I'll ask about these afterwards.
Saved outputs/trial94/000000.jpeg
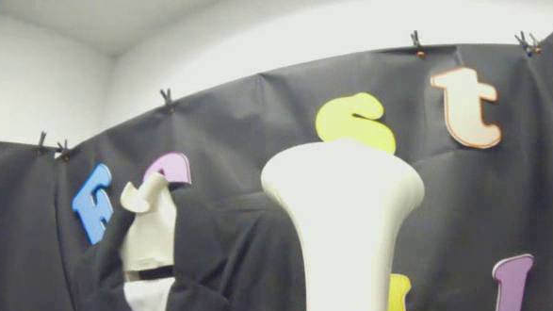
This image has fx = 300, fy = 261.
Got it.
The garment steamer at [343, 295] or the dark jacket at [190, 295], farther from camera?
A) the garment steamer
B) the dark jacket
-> B
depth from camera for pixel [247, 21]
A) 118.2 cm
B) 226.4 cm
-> A
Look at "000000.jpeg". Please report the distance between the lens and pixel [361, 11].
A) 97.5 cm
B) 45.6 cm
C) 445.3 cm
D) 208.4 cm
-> A
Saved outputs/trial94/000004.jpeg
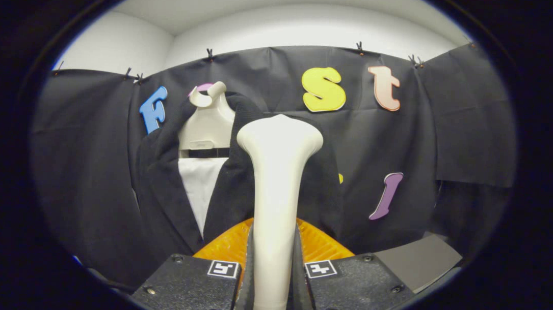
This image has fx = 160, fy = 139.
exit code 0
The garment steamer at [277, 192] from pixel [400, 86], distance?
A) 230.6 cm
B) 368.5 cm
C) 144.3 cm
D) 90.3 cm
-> D
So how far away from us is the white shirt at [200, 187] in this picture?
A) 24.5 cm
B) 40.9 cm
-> A
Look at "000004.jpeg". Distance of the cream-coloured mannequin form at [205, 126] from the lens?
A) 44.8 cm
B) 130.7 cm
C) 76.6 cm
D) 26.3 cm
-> D
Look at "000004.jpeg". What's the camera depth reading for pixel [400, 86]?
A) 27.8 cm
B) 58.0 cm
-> B
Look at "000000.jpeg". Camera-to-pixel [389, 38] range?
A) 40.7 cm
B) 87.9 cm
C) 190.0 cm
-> B
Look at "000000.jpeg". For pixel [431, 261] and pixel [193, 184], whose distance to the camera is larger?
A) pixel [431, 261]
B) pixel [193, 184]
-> B
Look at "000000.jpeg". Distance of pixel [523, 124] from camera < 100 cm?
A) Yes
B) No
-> A
